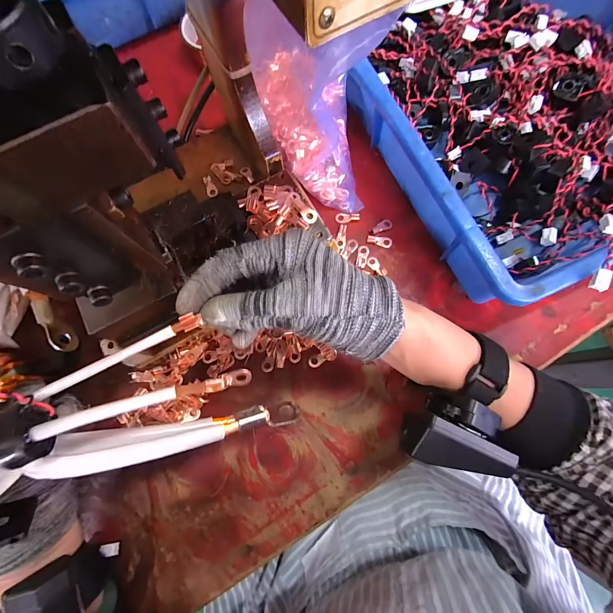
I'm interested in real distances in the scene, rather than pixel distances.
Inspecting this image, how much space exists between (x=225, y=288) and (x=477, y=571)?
0.837 feet

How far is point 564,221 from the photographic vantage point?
0.937 feet

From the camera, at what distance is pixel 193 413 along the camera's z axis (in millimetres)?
288

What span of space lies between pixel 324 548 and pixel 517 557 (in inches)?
7.03

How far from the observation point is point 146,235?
0.591ft

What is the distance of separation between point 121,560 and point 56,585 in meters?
0.089

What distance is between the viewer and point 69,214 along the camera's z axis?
0.400ft

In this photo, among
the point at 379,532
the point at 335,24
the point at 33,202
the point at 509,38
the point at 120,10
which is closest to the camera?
the point at 33,202

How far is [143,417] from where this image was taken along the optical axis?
289mm

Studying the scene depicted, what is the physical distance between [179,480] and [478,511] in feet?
0.962

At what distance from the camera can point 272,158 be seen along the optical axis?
275 millimetres

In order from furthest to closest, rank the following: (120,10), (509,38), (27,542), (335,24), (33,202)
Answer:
(120,10), (509,38), (27,542), (335,24), (33,202)

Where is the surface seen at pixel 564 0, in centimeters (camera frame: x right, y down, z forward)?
(29.6, -35.1, 35.8)

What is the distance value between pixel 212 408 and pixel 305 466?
0.099 meters

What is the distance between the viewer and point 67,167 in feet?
0.356

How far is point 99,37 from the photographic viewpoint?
39.3 centimetres

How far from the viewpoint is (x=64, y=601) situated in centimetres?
18.5

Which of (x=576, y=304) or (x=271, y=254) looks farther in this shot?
(x=576, y=304)

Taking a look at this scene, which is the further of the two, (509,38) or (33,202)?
(509,38)

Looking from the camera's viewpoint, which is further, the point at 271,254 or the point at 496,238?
the point at 496,238

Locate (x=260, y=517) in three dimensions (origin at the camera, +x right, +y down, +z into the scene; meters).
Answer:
(-0.039, 0.178, 0.265)

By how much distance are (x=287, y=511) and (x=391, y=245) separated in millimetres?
267

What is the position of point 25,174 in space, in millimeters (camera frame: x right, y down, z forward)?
(-92, -43, 103)
